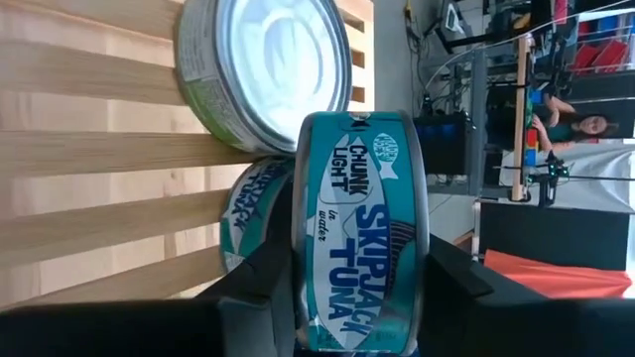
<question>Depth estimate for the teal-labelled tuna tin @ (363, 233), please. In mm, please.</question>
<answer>80 millimeters</answer>
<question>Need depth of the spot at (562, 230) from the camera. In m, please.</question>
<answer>2.221 meters</answer>
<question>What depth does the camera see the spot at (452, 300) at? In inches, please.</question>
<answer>2.6 inches</answer>
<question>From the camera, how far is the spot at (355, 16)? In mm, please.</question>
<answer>241 millimeters</answer>
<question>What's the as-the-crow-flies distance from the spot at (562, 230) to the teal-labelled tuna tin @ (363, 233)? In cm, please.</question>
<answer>272.4 centimeters</answer>
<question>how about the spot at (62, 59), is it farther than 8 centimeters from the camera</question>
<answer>yes</answer>
